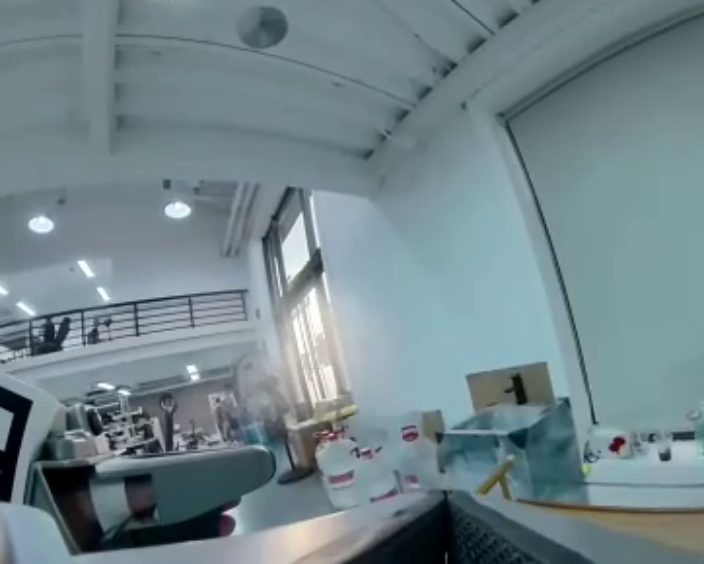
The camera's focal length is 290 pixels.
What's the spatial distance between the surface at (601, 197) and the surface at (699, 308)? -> 2.5 feet.
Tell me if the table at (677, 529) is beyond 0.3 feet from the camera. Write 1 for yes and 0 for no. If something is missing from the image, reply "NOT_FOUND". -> 1
